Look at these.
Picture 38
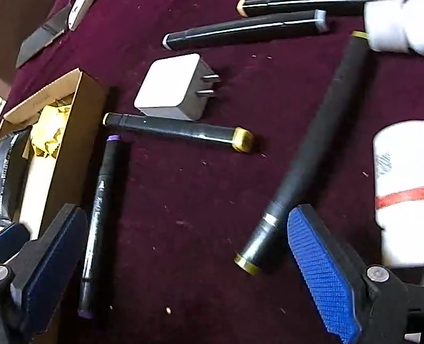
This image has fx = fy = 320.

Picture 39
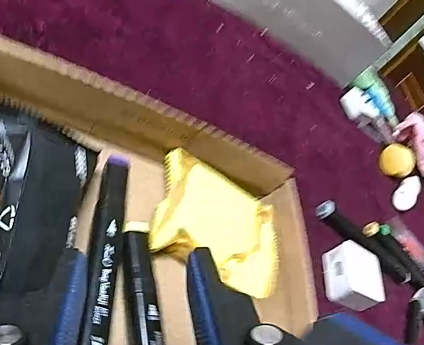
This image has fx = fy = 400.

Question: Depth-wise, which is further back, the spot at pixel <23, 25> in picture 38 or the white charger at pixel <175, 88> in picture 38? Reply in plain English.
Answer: I think the spot at pixel <23, 25> in picture 38.

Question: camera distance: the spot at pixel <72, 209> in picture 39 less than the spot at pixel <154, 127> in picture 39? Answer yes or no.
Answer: yes

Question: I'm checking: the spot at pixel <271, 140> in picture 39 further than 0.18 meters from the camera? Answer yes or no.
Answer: yes

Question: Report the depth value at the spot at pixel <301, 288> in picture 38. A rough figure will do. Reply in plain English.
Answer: 0.14 meters from the camera.

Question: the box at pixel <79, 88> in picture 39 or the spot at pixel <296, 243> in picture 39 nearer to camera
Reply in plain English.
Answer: The box at pixel <79, 88> in picture 39 is in front.

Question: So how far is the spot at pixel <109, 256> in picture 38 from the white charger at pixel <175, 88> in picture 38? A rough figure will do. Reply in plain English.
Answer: Estimated: 0.13 meters.

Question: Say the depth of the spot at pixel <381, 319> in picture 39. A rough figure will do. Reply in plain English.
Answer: The depth is 0.32 meters.

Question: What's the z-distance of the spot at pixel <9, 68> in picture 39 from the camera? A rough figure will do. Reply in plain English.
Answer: About 0.16 meters.

